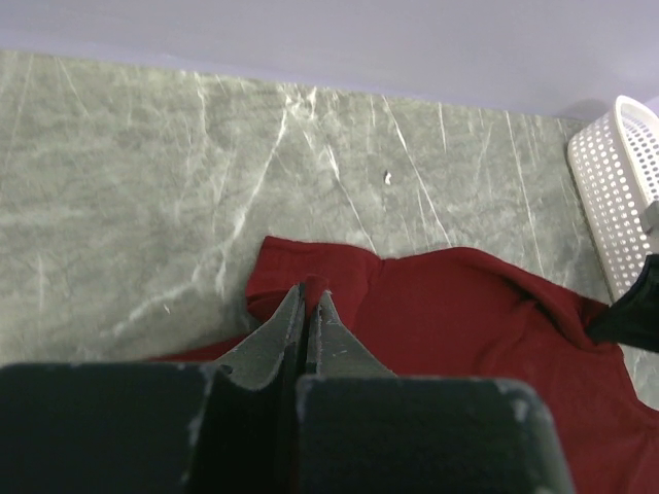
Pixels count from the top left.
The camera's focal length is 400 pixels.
- How far away does pixel (x=576, y=136) sit from the point where this was shot?
- 618 millimeters or so.
- How far does pixel (x=313, y=317) lie from the point of view of this shot?
- Looks like 114 millimeters.
- What is the distance between the camera and pixel (x=50, y=213)?
- Approximately 216 millimeters.
- Is distance camera to pixel (x=201, y=18) smaller than 170 millimeters? Reply YES or NO.
- NO.
- Pixel (x=187, y=102) is how far from the camera?
- That's 282 millimeters.
- Next: pixel (x=542, y=321) or pixel (x=42, y=211), which is closer to the camera?
- Closer: pixel (x=42, y=211)
